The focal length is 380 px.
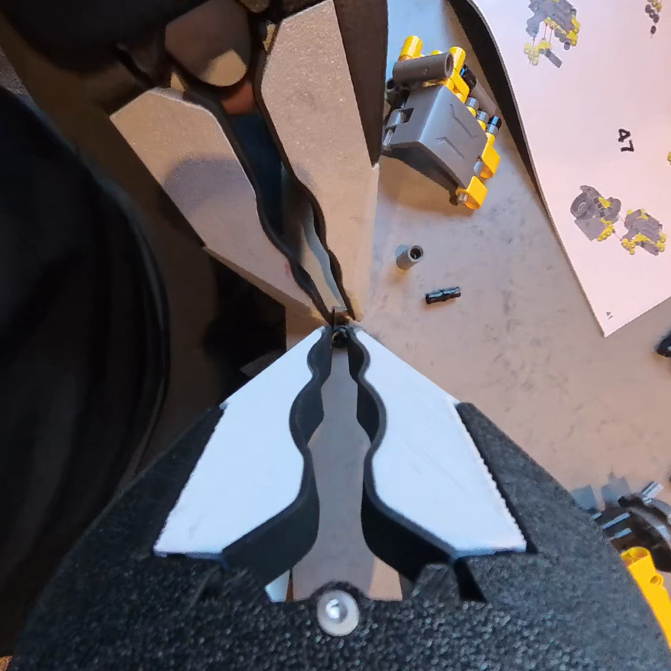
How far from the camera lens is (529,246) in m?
0.19

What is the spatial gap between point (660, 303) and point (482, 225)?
0.11 meters

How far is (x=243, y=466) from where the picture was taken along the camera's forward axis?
0.08 metres

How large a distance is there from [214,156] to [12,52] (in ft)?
0.15

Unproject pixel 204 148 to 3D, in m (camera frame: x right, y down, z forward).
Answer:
(-0.037, -0.052, 0.114)

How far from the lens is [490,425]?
88mm

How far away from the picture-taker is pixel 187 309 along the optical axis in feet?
0.92

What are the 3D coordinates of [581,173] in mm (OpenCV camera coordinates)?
(120, -77, 190)

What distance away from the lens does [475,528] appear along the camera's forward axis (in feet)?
0.21

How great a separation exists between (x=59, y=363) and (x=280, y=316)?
182 mm

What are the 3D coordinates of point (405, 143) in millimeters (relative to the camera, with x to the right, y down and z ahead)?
(28, -76, 160)

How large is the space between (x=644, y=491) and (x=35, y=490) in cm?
30.3

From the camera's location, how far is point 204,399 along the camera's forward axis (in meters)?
0.27

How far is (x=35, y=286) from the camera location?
0.517 feet

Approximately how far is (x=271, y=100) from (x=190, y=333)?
202 mm

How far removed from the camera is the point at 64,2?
0.09m

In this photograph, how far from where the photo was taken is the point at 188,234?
0.13m

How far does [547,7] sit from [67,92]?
19.3 cm
